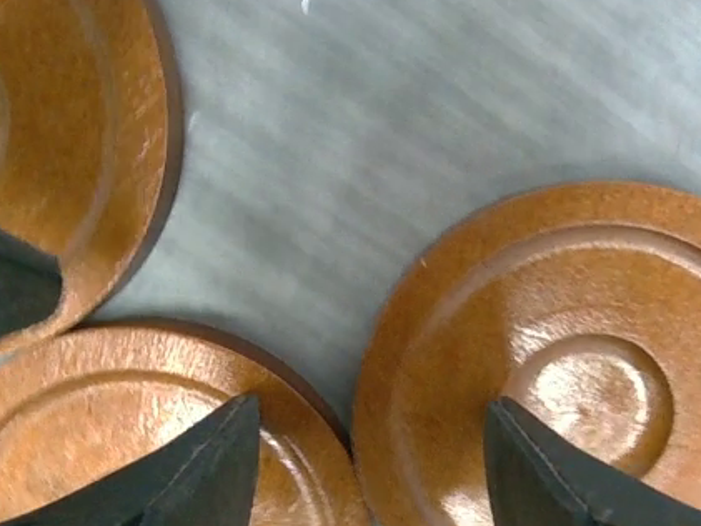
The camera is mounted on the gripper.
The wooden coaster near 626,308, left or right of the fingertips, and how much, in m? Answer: right by 0.056 meters
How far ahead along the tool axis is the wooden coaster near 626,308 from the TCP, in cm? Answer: 1.3 centimeters
